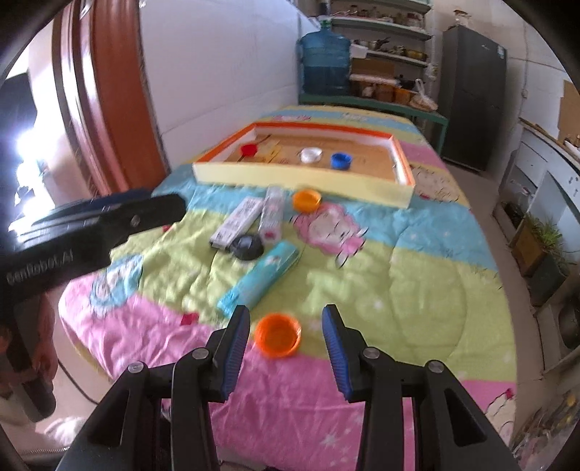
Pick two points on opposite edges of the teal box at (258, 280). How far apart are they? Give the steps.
True span ≈ 2.3 cm
Edges: (248, 270), (268, 290)
Span in pixels = √((268 − 248)² + (290 − 270)²) = 28 px
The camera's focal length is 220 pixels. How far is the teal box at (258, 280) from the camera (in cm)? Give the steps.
Depth = focal length × true span / span in pixels = 220 × 2.3 / 28 = 18.1 cm
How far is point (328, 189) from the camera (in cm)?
25.8
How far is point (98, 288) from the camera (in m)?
0.179
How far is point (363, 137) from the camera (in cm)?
38.7
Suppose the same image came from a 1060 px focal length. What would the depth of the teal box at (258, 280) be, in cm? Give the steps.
Depth = focal length × true span / span in pixels = 1060 × 2.3 / 28 = 87.1 cm
